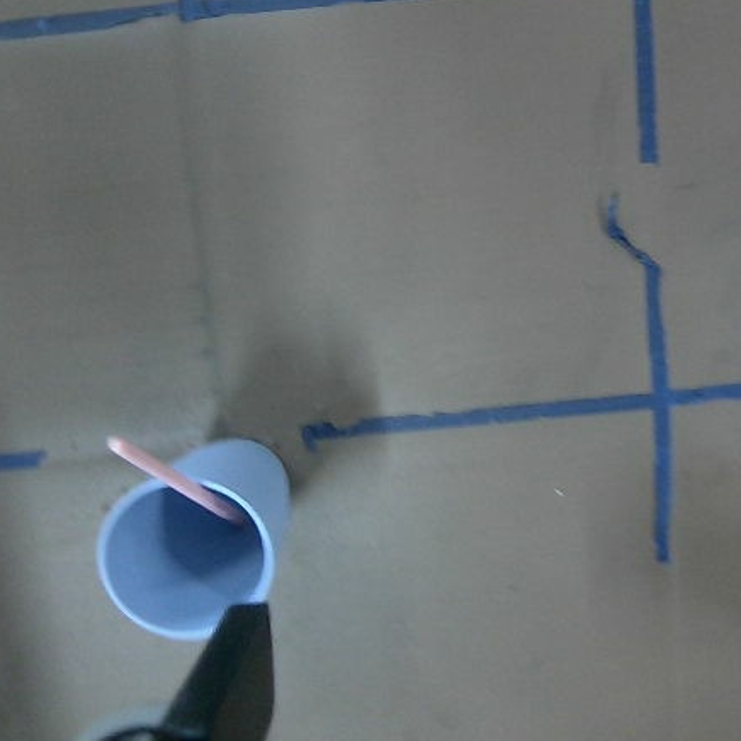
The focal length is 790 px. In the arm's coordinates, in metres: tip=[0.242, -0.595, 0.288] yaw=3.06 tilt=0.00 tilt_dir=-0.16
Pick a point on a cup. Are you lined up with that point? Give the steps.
Cup: pixel (175, 563)
Spot straight below the gripper: (474, 388)
Gap right in the picture ~ -0.155 m
Gap up in the picture ~ -0.078 m
Picture right, in the arm's axes = (cos(yaw), sin(yaw)) = (cos(3.06), sin(3.06)) = (-0.997, 0.082)
Picture up, in the arm's axes = (-sin(yaw), cos(yaw)) = (-0.082, -0.997)
Move = gap right * picture right + gap up * picture up = -0.155 * (-0.997, 0.082) + (-0.078) * (-0.082, -0.997) = (0.161, 0.065) m
Target = tip + move = (0.242, -0.595) + (0.161, 0.065) = (0.403, -0.530) m
Distance to move = sqrt(0.161**2 + 0.065**2) = 0.174 m
Lined up (within 0.02 m)? 0.174 >= 0.02, so no
